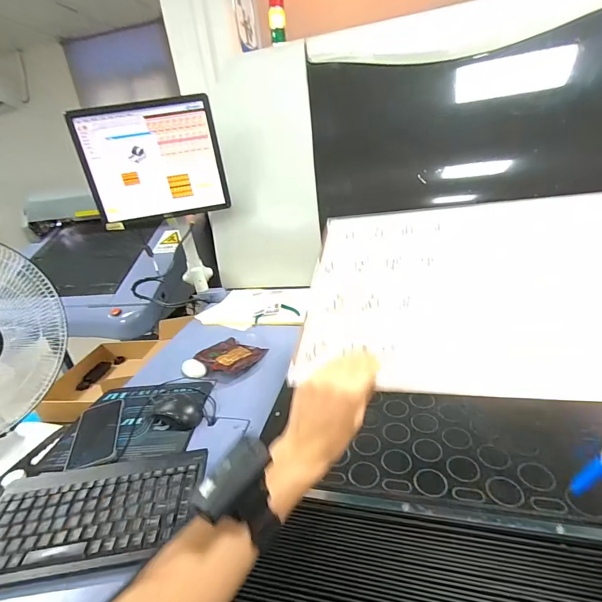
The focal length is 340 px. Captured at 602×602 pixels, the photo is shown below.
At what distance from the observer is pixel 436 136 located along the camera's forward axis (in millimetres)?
1055

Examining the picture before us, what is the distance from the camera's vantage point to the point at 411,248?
1.918ft

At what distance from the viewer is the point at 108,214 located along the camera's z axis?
3.296 feet

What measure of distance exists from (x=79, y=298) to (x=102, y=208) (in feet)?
2.321

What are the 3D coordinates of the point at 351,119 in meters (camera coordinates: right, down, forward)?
(0.155, -0.556, 1.056)

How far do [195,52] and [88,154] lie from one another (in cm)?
123.6

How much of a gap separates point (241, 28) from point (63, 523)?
7.628 feet

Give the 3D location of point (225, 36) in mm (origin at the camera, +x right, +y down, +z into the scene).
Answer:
(-378, -1334, 1731)

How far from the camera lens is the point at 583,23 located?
3.148ft

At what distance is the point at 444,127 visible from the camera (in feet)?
3.403

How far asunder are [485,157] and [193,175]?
0.868 meters

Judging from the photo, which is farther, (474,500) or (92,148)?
(92,148)

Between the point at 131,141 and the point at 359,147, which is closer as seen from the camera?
the point at 131,141

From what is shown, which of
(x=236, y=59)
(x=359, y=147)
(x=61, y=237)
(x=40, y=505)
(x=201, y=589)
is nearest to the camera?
(x=201, y=589)

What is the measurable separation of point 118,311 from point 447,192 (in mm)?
1527

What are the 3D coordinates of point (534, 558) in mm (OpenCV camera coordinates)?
(248, 273, 365)

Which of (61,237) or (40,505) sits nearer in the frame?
(40,505)

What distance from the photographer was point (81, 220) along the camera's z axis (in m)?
2.429

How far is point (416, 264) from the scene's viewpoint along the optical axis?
1.801ft

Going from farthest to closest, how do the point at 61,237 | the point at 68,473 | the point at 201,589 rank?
the point at 61,237
the point at 68,473
the point at 201,589

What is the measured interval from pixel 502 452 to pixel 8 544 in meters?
0.666

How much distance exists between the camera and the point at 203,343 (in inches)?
36.35

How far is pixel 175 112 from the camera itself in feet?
3.124
